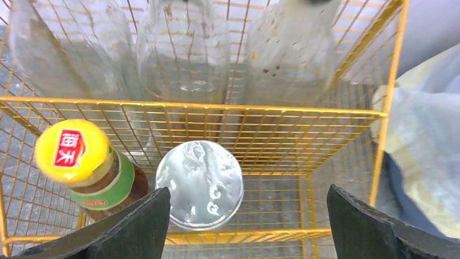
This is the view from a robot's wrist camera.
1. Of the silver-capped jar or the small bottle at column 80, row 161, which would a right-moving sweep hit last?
The silver-capped jar
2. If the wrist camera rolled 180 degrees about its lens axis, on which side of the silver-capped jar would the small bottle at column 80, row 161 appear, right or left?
Right
